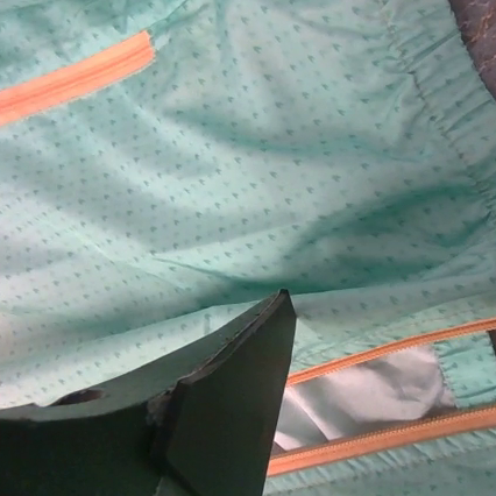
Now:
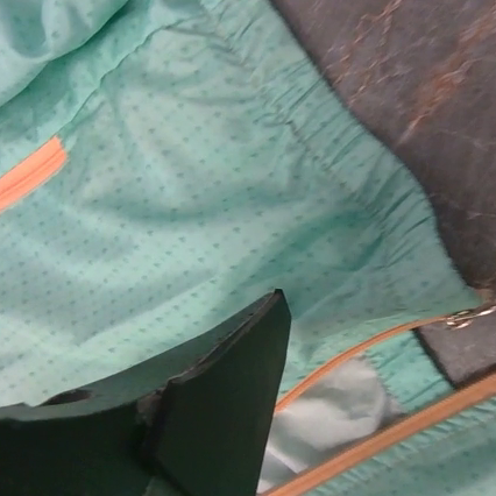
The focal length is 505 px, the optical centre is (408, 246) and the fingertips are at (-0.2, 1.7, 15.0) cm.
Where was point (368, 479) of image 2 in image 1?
[406, 465]
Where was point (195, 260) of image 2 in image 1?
[281, 199]
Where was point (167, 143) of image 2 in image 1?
[270, 66]
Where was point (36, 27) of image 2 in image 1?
out of view
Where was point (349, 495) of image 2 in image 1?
[383, 477]
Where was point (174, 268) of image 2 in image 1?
[254, 202]
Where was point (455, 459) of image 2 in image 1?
out of view
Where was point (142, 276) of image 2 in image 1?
[215, 203]
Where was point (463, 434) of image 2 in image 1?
out of view
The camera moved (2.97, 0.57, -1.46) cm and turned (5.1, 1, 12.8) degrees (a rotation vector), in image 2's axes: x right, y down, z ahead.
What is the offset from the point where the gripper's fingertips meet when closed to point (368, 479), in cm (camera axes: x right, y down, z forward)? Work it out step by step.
Match in image 1: (406, 465)
Lens distortion: small
Corrected for the turn = (406, 465) rotated by (-5.1, -1, -12.8) degrees = (453, 516)
Disparity in x = 453 − 368 = 85 px
Pixels from centre = 453 − 408 = 45 px
Depth = (focal length × move right − pixels from centre × move ahead) / disparity = (505 × 2.97 − 45 × (-1.46)) / 85 = (1499.85 − (-65.7)) / 85 = 1565.55 / 85 = 18.4 cm
Right of the camera = (x − centre x) × depth / focal length = (368 − 408) × 18.4 / 505 = -1.5 cm
Down from the camera = (y − centre y) × depth / focal length = (479 − 246) × 18.4 / 505 = 8.5 cm
Offset = (right, down, depth) − fingertips = (-1.5, 8.5, 18.4) − (-0.2, 1.7, 15.0) = (-1.3, 6.8, 3.4) cm
Would closing now pinch that exact spot? no
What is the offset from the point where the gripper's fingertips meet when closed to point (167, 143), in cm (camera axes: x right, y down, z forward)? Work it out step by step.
Match in image 1: (270, 66)
Lens distortion: small
Corrected for the turn = (270, 66) rotated by (-5.1, -1, -12.8) degrees = (233, 149)
Disparity in x = 233 − 167 = 66 px
Pixels from centre = 233 − 408 = -175 px
Depth = (focal length × move right − pixels from centre × move ahead) / disparity = (505 × 2.97 − (-175) × (-1.46)) / 66 = (1499.85 − 255.5) / 66 = 1244.35 / 66 = 18.9 cm
Right of the camera = (x − centre x) × depth / focal length = (167 − 408) × 18.9 / 505 = -9.0 cm
Down from the camera = (y − centre y) × depth / focal length = (143 − 246) × 18.9 / 505 = -3.9 cm
Offset = (right, down, depth) − fingertips = (-9.0, -3.9, 18.9) − (-0.2, 1.7, 15.0) = (-8.8, -5.6, 3.9) cm
Would closing now pinch that exact spot? no
